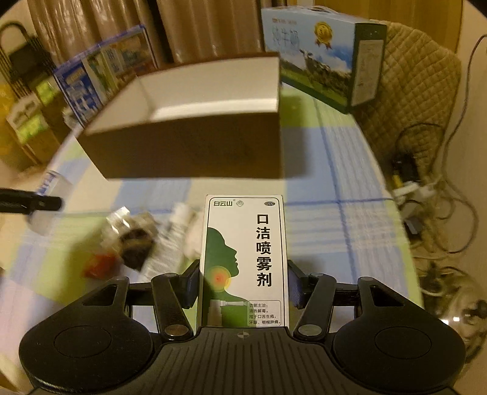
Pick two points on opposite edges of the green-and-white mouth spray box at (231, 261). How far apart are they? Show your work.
Real size ~ 4.9 cm
Edge pixels: (199, 261), (287, 261)
Size in the image = 287 - 199 = 88 px
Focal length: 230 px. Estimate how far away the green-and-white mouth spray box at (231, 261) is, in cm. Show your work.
Depth = focal length * real size / size in the image = 230 * 4.9 / 88 = 12.8 cm
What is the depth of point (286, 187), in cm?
32.9
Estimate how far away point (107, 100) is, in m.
0.369
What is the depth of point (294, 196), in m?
0.319
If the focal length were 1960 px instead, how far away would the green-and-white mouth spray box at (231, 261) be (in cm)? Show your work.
Depth = focal length * real size / size in the image = 1960 * 4.9 / 88 = 109.1 cm
